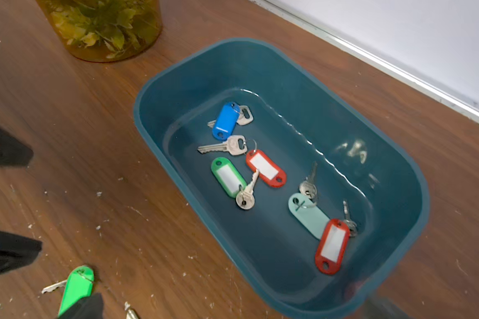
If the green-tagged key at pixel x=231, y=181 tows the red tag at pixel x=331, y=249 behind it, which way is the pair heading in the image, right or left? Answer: Left.
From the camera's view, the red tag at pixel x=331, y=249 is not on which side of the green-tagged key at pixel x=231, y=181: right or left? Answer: Left.
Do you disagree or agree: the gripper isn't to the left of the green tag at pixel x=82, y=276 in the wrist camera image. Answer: Agree.
